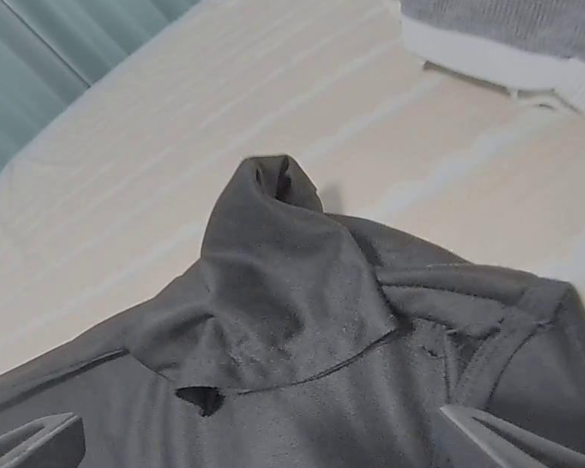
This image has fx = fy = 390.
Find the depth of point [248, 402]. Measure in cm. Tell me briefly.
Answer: Point [248, 402] appears at a camera distance of 16.9 cm.
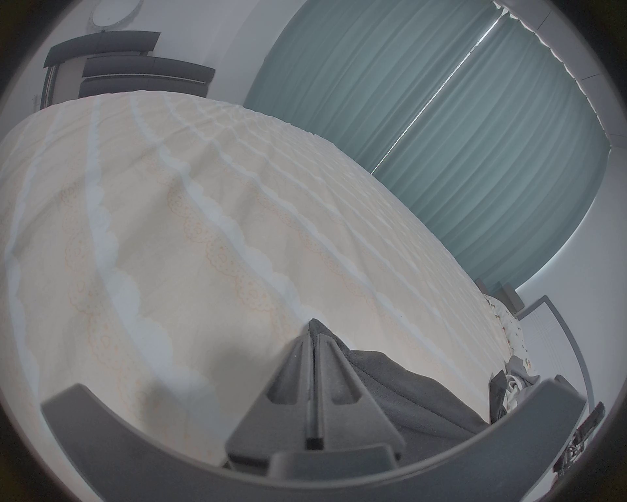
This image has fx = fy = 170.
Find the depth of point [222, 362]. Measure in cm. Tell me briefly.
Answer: Point [222, 362] appears at a camera distance of 6.5 cm.
